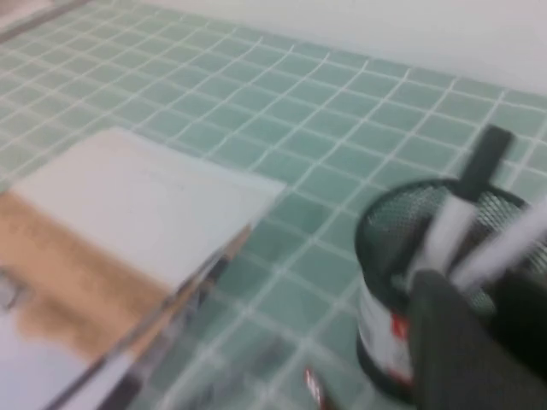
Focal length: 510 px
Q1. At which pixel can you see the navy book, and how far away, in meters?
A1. not found

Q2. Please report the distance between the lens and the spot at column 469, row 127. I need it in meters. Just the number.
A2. 0.488

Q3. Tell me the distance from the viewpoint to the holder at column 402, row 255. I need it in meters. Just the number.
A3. 0.263

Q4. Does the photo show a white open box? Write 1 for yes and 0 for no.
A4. 0

